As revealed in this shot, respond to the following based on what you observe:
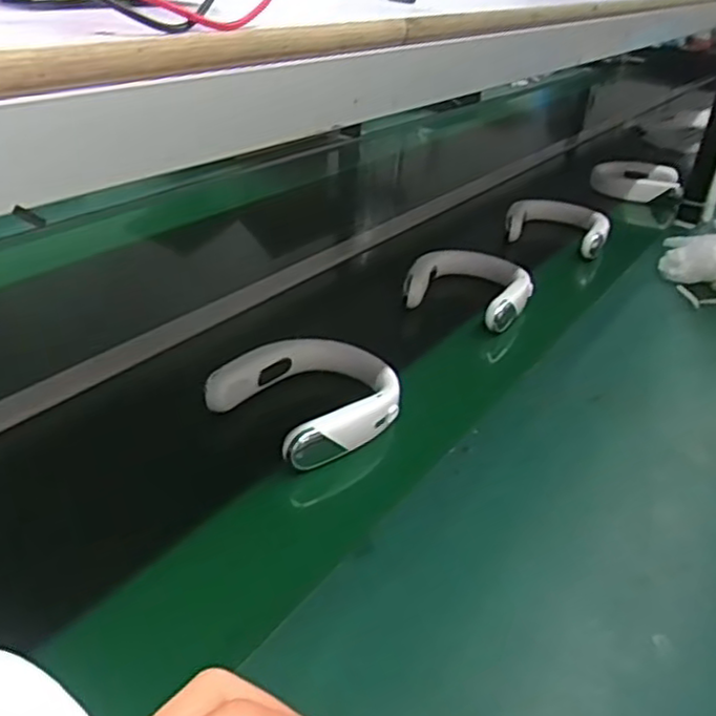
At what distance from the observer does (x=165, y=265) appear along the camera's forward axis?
1.728 metres

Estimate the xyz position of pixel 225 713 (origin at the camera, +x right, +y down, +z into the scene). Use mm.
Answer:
(-36, 95, 195)

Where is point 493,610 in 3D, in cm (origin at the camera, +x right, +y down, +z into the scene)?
(11.4, 21.2, 61.0)

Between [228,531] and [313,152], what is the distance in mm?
1437

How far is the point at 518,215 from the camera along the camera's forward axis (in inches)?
57.98

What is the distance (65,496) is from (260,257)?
1.055 meters

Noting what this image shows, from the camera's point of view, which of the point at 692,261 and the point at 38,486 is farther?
the point at 692,261

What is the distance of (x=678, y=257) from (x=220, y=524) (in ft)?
3.380

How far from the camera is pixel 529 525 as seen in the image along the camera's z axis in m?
0.699

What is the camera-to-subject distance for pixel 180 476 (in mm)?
895

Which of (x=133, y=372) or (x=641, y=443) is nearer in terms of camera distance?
(x=641, y=443)

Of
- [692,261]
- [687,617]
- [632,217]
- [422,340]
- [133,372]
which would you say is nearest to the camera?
[687,617]

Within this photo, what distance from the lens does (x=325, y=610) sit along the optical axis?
0.591 meters

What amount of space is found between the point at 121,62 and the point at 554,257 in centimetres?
119.8

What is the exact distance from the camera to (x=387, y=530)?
70.2cm

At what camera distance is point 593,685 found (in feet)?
1.863

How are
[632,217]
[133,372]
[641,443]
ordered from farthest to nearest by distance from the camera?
[632,217], [133,372], [641,443]

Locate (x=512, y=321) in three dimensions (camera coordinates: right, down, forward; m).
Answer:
(0.240, -0.056, 1.129)

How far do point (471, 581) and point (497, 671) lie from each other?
0.082m

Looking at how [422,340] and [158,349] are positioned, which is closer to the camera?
[158,349]

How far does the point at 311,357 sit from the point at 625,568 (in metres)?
0.435

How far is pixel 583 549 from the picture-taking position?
66.9 cm

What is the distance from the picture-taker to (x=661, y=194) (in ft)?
6.465
